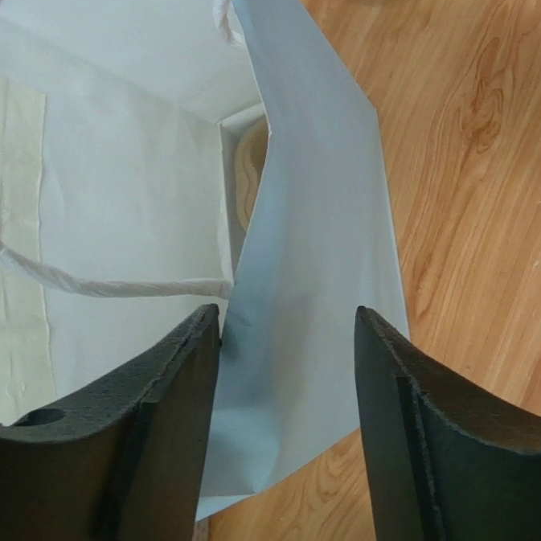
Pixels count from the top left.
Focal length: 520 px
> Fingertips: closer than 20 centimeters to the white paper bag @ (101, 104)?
No.
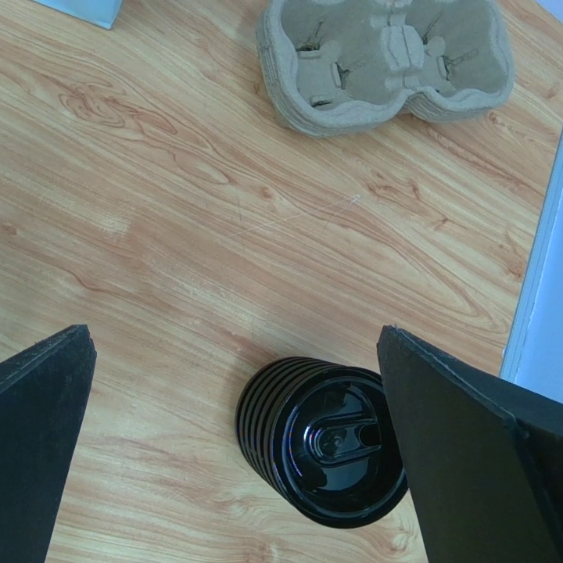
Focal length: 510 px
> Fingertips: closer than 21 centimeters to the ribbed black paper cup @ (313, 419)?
Yes.
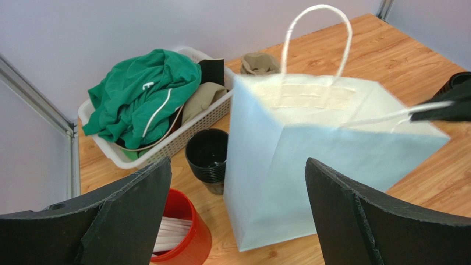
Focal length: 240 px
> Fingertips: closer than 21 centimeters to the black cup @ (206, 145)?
No.
